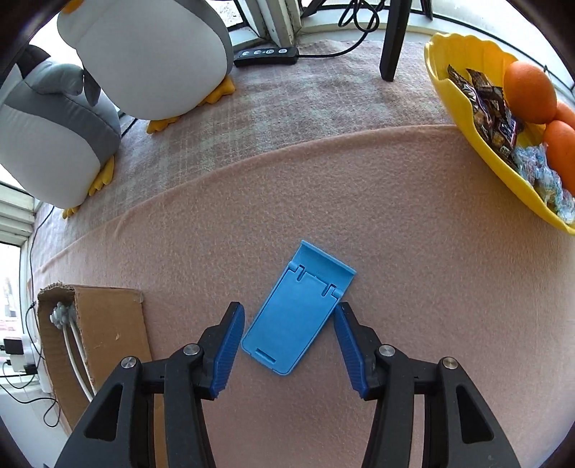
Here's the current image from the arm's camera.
* **pixel [235, 375] depth:** 5.1 inches.
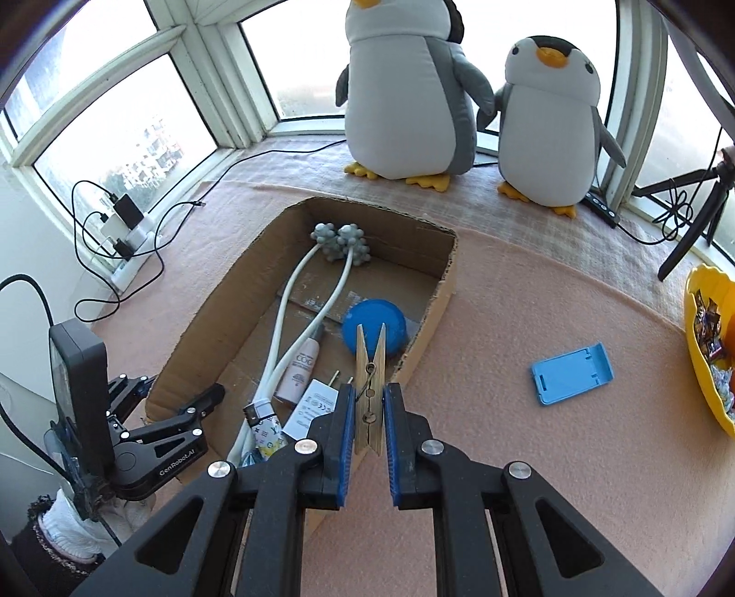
* **pixel [409, 82] depth:** 8.8 inches.
